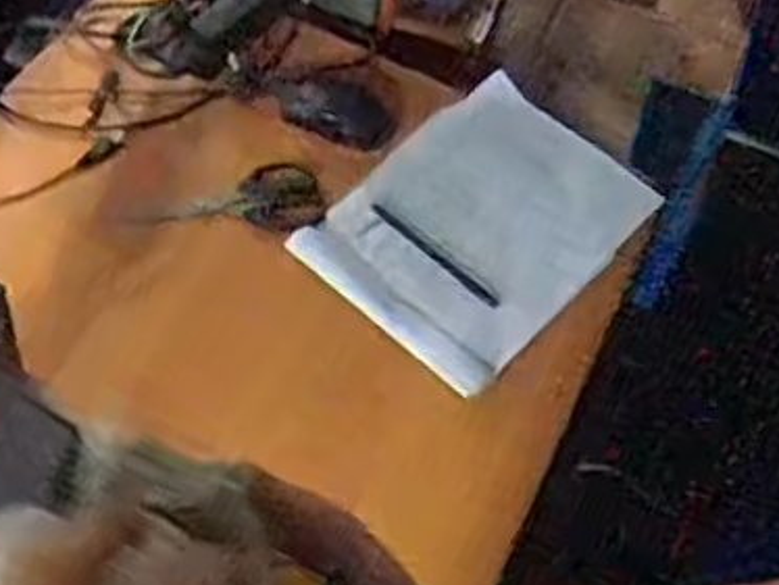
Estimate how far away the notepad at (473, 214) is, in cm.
114.1
